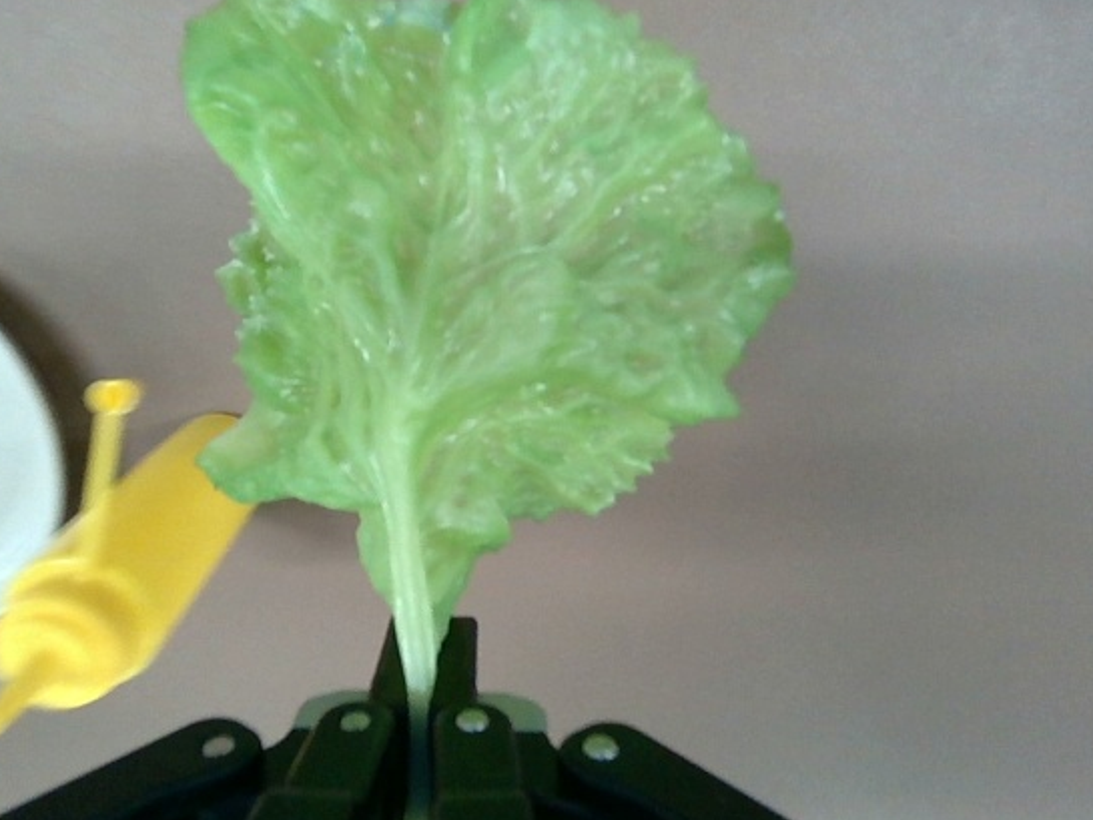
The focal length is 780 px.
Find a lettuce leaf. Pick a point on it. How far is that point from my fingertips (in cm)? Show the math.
Where the fingertips would meet: at (437, 665), depth ≈ 16.4 cm
Lettuce leaf: at (512, 259), depth ≈ 14.3 cm
Forward = object depth - fingertip depth = 14.3 - 16.4 = -2.1 cm
Right of the fingertips ≈ 1.5 cm
Down from the fingertips ≈ -8.2 cm
Distance = √(forward² + right² + down²) = √((-2.1)² + 1.5² + (-8.2)²) = 8.6 cm
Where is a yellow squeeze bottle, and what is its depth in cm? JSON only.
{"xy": [89, 618], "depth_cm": 21.9}
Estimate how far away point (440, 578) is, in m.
0.154
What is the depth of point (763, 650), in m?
0.381
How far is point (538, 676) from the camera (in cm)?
38.5
